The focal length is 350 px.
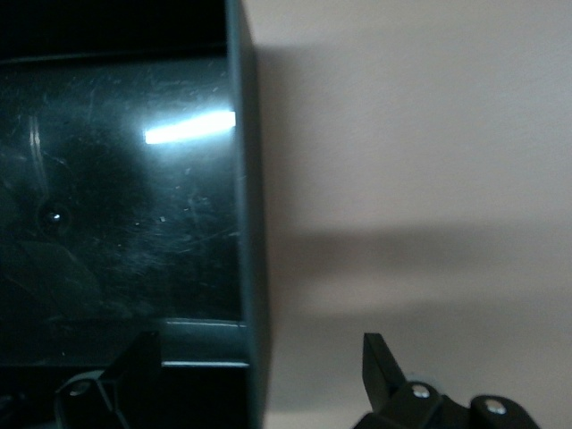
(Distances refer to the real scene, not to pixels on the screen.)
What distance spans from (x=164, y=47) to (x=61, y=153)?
0.338ft

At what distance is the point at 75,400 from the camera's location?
0.100 m

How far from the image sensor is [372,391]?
0.131 meters

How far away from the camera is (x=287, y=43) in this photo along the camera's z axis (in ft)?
0.749

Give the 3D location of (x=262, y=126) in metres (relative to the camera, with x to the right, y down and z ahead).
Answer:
(-0.018, -0.061, 0.234)

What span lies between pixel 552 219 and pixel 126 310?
0.294m

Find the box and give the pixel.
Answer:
[248,222]

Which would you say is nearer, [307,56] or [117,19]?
[117,19]

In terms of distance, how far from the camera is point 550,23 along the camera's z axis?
211 mm

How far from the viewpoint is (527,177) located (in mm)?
220

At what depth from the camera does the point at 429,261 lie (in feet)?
0.754

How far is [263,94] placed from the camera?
0.233 meters

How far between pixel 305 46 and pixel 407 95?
0.245 feet

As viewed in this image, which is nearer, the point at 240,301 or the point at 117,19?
the point at 117,19

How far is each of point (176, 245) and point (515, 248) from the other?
0.742ft

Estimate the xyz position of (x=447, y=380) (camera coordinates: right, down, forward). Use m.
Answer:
(0.109, 0.113, 0.235)

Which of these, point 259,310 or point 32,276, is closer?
point 259,310

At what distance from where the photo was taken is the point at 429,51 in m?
0.220
